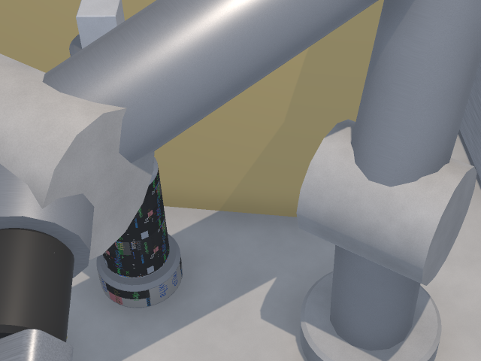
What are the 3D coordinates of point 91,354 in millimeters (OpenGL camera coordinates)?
(-143, -166, -764)

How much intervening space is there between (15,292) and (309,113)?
1.424ft

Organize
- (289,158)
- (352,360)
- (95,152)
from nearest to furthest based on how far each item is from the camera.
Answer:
(95,152)
(352,360)
(289,158)

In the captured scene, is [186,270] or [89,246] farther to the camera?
[186,270]

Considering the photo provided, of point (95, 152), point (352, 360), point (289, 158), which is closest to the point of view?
point (95, 152)

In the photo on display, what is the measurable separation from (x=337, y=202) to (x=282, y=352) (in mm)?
215

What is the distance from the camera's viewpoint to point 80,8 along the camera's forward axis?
0.608 metres

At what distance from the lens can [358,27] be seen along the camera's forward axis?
0.706 metres

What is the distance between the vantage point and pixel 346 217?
1.984 feet

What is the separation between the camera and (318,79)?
75.1cm

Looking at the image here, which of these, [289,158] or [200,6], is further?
[289,158]

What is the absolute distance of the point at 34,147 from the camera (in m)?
0.436

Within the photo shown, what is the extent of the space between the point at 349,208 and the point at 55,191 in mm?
247

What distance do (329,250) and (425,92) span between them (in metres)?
0.328

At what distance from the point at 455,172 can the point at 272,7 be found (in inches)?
8.15

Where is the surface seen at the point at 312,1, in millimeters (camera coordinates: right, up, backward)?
(43, 106, -474)

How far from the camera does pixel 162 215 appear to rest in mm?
756

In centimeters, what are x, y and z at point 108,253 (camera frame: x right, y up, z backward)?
(-12.6, -6.9, -76.5)

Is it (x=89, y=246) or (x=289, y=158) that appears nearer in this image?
(x=89, y=246)

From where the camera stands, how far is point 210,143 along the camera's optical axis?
82.7cm

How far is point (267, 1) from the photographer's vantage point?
0.468 m

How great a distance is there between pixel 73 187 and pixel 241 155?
1.305ft

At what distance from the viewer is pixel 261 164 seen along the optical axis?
2.747 feet
